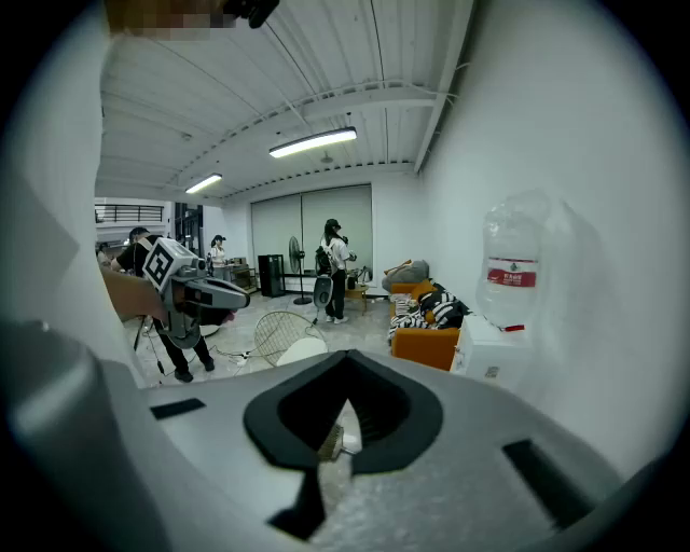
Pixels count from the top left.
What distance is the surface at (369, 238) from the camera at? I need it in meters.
3.43 m

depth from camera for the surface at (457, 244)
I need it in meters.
1.57 m

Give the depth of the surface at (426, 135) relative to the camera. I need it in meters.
1.70 m

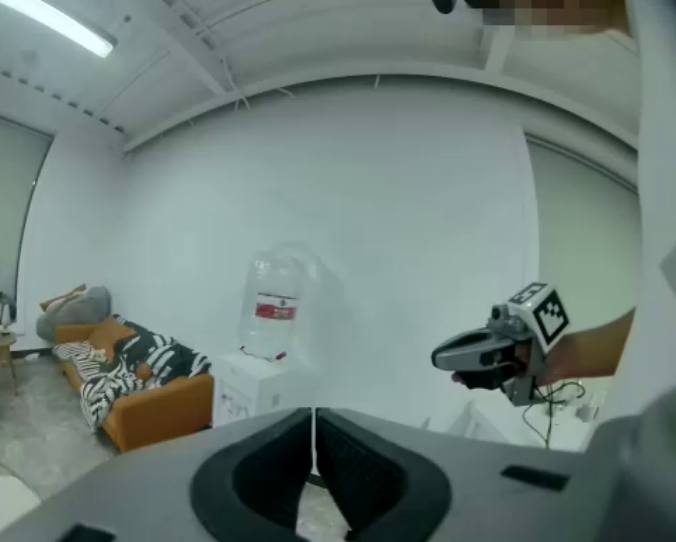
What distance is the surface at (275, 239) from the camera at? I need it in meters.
1.25 m

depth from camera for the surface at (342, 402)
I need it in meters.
1.00 m

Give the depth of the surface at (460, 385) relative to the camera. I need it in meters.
0.91 m

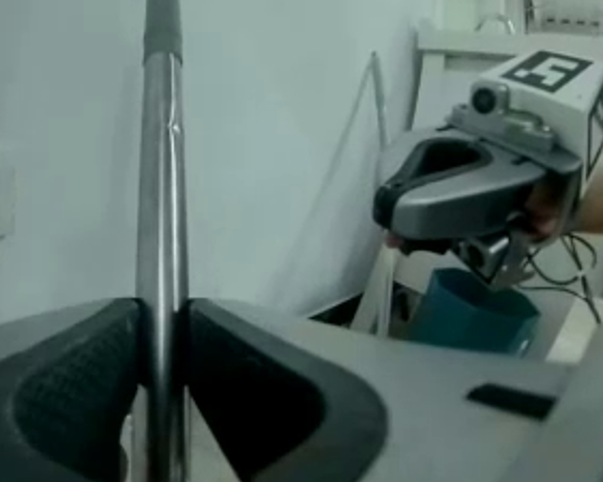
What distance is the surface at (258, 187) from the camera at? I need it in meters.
0.47 m

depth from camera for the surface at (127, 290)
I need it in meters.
0.38 m

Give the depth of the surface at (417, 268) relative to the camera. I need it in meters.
0.90 m

